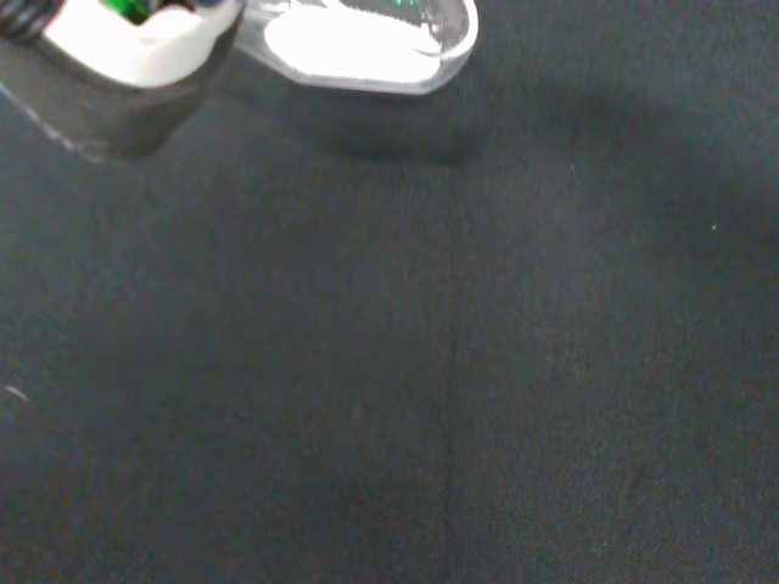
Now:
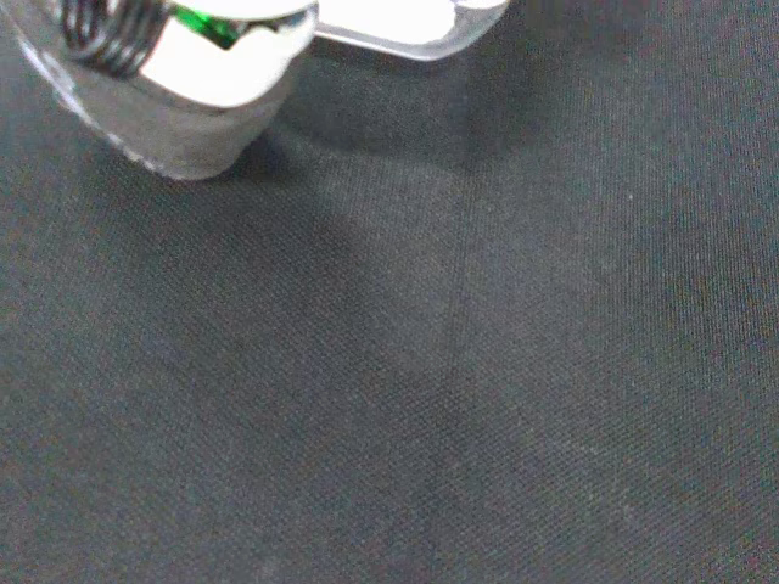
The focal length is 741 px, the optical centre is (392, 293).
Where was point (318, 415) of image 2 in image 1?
[375, 327]
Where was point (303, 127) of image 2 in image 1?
[347, 147]
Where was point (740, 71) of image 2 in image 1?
[654, 63]
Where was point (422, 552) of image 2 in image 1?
[448, 401]
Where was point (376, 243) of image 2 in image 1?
[402, 217]
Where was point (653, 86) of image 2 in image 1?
[588, 85]
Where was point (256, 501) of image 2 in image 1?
[344, 379]
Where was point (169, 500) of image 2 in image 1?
[293, 382]
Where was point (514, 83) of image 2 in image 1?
[487, 96]
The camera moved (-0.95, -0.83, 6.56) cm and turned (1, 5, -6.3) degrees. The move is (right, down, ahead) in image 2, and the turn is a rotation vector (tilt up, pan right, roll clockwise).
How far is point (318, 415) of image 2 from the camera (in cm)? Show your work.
Same point in image 1: (375, 327)
Lens distortion: small
Without the rotation = (375, 327) rotated by (-1, -5, 6.3) degrees = (306, 335)
Shift in y = 335 - 415 = -80 px
Pixels from centre = 335 - 293 = 42 px
Depth = (focal length * move down - pixels from centre * move ahead) / shift = (741 * (-0.83) - 42 * 6.56) / (-80) = (-615.03 - 275.52) / (-80) = -890.55 / (-80) = 11.1 cm
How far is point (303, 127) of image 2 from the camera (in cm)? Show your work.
Same point in image 1: (347, 147)
Lens distortion: small
Without the rotation = (347, 147) rotated by (-1, -5, 6.3) degrees = (298, 152)
Shift in y = 152 - 127 = 25 px
Pixels from centre = 152 - 293 = -141 px
Depth = (focal length * move down - pixels from centre * move ahead) / shift = (741 * (-0.83) - (-141) * 6.56) / 25 = (-615.03 - (-924.96)) / 25 = 309.93 / 25 = 12.4 cm
